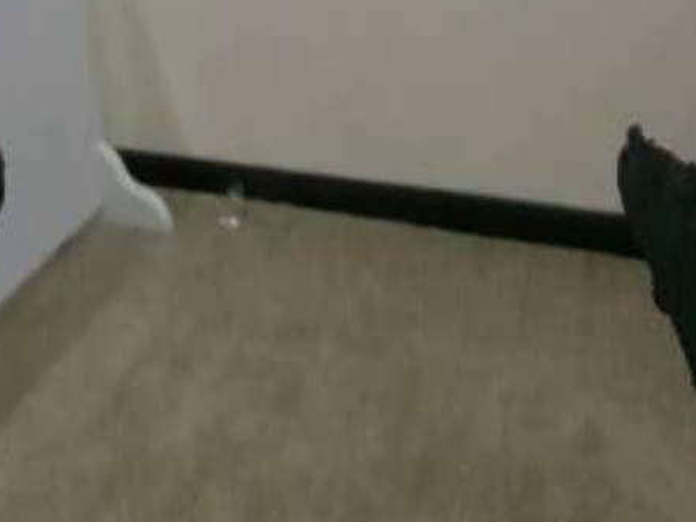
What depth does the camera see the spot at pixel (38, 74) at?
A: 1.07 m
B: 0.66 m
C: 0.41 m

A

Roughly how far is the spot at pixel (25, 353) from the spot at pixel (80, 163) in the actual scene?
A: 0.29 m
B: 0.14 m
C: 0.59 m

A

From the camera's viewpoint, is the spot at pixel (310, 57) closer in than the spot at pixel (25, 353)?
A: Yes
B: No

B

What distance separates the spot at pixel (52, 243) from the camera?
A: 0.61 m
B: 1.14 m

B

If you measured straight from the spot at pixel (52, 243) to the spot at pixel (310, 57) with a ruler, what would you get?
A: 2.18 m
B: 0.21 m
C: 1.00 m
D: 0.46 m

D

